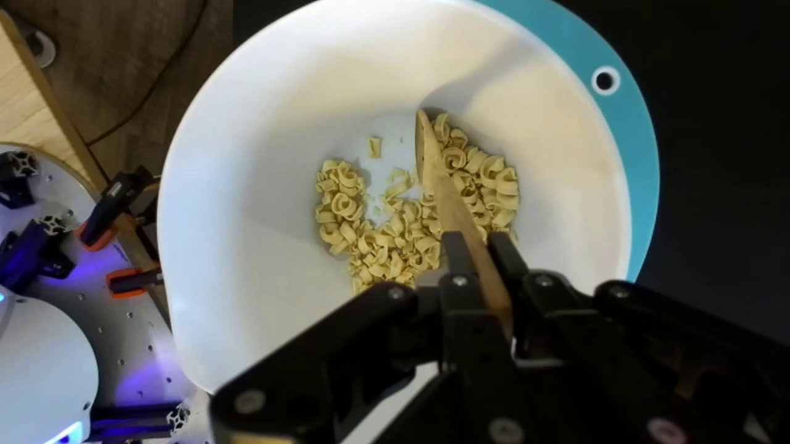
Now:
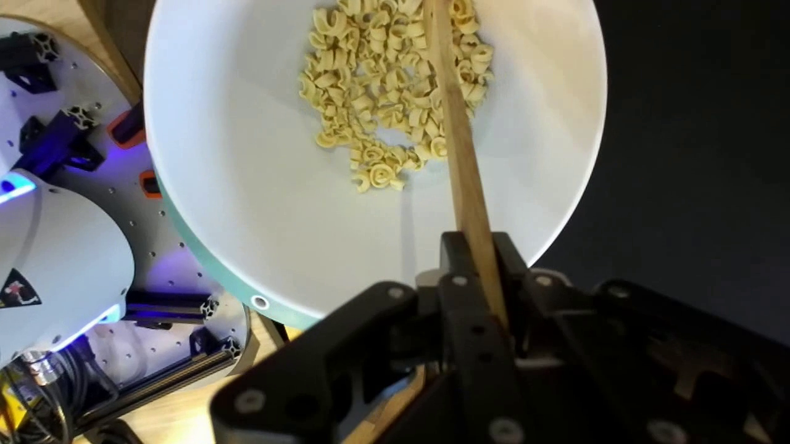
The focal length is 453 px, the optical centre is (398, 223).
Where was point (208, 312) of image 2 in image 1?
[177, 422]
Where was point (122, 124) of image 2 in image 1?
[88, 226]
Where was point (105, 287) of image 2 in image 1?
[67, 400]
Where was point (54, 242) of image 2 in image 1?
[9, 351]
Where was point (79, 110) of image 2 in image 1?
[52, 218]
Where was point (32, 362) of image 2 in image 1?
out of view
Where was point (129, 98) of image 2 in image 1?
[98, 201]
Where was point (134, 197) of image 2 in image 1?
[103, 301]
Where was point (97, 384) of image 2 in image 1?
out of view
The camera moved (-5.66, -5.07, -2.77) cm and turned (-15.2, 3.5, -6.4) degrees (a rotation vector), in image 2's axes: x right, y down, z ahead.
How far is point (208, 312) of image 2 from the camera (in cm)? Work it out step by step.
Same point in image 1: (177, 422)
Lens distortion: small
Corrected for the turn = (177, 422) rotated by (15.2, -3.5, 6.4) degrees = (145, 269)
Parallax in x = 145 − 208 = -63 px
Pixels from centre = 145 − 398 = -253 px
Depth = (focal length × move right − pixels from centre × move ahead) / parallax = (453 × (-5.66) − (-253) × (-2.77)) / (-63) = (-2563.98 − 700.81) / (-63) = -3264.79 / (-63) = 51.8 cm
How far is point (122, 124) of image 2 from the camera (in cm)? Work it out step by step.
Same point in image 1: (88, 226)
Lens distortion: small
Corrected for the turn = (88, 226) rotated by (15.2, -3.5, 6.4) degrees = (38, 60)
Parallax in x = 38 − 122 = -84 px
Pixels from centre = 38 − 398 = -360 px
Depth = (focal length × move right − pixels from centre × move ahead) / parallax = (453 × (-5.66) − (-360) × (-2.77)) / (-84) = (-2563.98 − 997.2) / (-84) = -3561.18 / (-84) = 42.4 cm
